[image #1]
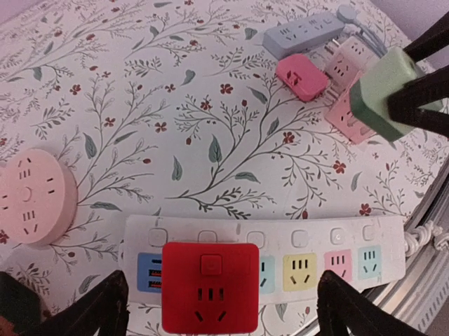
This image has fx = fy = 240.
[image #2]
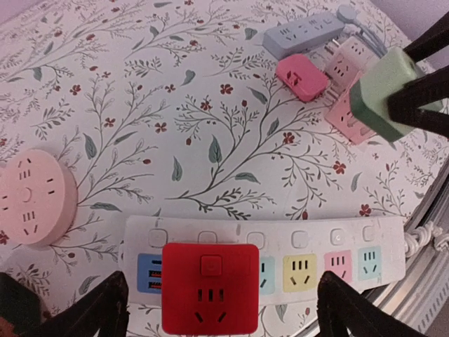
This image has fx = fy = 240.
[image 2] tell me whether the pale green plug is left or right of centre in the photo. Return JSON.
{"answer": "right"}
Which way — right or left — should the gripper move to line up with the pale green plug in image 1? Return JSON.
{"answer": "right"}
